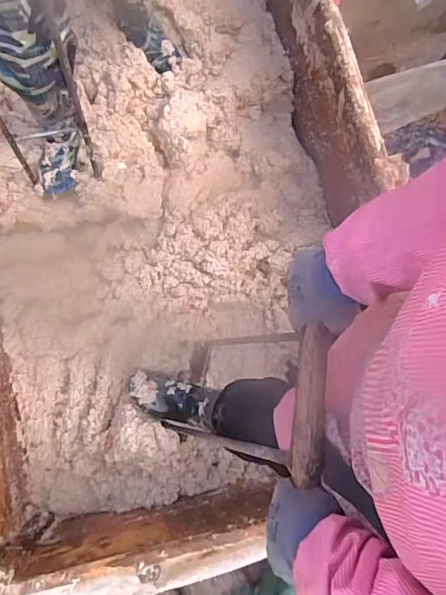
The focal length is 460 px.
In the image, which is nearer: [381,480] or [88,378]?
[381,480]

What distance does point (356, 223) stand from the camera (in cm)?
49.2

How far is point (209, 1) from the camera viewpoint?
1.355 metres

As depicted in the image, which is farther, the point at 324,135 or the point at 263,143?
the point at 263,143

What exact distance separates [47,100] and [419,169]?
2214 mm

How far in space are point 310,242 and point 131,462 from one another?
2.424 ft

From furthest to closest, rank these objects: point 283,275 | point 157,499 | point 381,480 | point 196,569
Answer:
point 283,275
point 157,499
point 196,569
point 381,480

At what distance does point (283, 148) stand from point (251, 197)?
178mm

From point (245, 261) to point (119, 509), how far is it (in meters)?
0.702

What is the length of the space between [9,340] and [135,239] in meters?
0.434

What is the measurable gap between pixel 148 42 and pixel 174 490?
127.6 cm

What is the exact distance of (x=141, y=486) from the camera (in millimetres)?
1135

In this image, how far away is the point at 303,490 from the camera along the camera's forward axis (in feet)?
1.838

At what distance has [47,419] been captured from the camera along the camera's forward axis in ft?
3.862

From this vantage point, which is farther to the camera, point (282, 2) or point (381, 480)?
point (282, 2)

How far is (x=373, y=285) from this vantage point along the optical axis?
0.473m

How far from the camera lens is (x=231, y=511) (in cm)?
99.2

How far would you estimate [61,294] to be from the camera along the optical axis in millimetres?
1207

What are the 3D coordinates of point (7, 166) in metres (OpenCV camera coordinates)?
(-0.579, -0.355, 1.162)

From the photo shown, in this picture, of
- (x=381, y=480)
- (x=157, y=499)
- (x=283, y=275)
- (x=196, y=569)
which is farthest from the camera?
(x=283, y=275)

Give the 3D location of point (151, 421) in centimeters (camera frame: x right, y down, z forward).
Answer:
(-17.8, 29.4, 113.1)

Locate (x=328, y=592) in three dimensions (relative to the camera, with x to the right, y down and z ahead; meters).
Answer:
(0.087, 0.250, 0.424)

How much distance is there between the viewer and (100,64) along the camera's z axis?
50.47 inches
